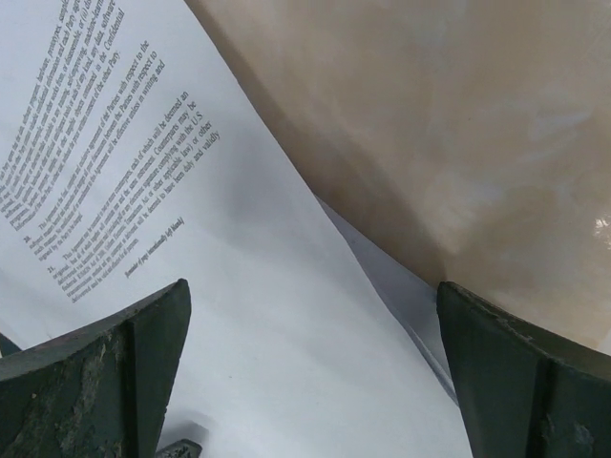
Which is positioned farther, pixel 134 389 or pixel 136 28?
pixel 136 28

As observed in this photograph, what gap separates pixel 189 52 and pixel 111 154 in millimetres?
68

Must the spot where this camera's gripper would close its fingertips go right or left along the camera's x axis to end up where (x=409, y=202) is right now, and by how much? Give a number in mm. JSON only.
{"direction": "right", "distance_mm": 32}

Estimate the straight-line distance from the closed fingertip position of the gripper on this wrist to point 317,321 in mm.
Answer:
39

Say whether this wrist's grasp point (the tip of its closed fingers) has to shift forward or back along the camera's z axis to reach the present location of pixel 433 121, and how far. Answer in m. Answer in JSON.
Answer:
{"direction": "back", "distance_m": 0.026}

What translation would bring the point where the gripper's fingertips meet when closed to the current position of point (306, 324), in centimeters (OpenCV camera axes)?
(-0.2, 2.2, 3.7)

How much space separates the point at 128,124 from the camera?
176mm

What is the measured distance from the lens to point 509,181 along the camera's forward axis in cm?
12.1

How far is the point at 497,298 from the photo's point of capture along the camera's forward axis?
5.53 inches

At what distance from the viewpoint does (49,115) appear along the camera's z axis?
7.71 inches

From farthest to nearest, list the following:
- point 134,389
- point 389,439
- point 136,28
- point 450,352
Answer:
1. point 389,439
2. point 136,28
3. point 450,352
4. point 134,389

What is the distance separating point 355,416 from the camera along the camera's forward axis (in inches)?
7.95

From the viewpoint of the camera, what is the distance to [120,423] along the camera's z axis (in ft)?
0.32

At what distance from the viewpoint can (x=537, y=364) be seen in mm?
79

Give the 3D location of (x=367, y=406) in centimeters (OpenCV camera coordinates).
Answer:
(3.0, 8.5, 19.5)

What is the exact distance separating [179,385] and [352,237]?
0.545 ft

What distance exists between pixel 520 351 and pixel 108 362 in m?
0.09

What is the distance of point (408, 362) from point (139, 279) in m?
0.14

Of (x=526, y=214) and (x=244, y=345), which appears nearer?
(x=526, y=214)

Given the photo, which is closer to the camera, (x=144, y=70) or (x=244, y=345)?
(x=144, y=70)

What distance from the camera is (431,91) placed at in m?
0.12

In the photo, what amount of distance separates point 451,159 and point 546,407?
2.96 inches

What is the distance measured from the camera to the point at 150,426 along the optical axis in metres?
0.12

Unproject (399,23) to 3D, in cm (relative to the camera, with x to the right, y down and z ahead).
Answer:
(2.7, -5.8, 11.5)

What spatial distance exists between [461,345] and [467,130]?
0.06 m

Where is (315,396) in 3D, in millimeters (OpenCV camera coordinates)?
(5, 84, 207)

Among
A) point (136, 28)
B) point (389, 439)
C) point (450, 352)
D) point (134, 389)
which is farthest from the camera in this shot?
point (389, 439)
